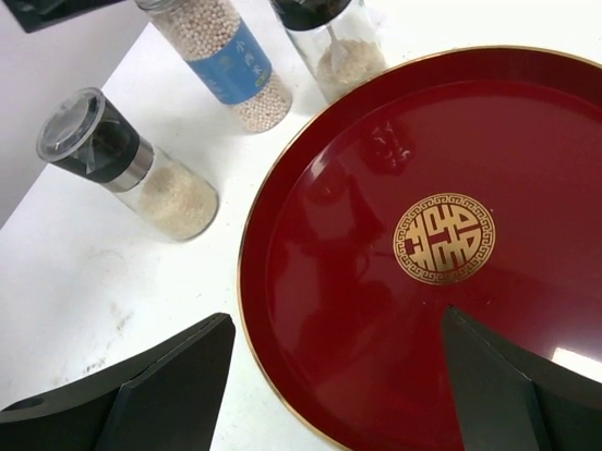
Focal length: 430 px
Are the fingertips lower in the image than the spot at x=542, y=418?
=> no
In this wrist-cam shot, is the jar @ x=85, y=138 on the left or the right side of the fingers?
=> left
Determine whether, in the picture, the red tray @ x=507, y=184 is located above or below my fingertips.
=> above
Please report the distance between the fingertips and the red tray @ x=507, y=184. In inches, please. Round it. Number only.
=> 8
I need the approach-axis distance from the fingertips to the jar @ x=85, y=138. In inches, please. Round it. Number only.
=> 6
